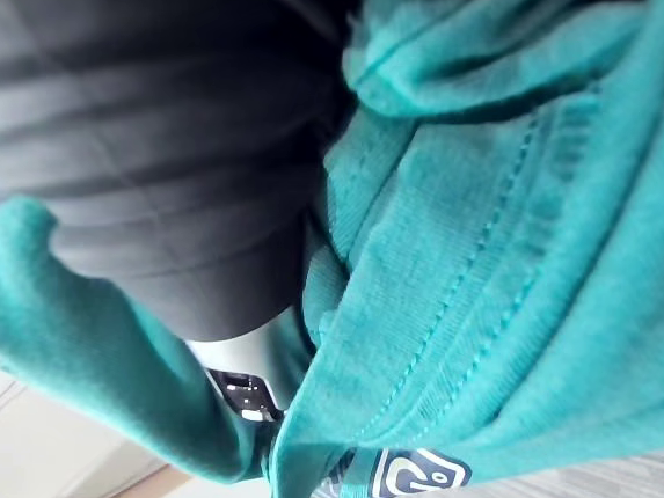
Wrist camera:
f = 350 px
**What's the camera depth reading for the surface at (179, 444) (meters)?**
0.094m

**What's the camera depth reading for the surface at (235, 317) (meters)?**
0.070m

**What's the camera depth reading for the surface at (612, 148) (meters)?**
0.043m

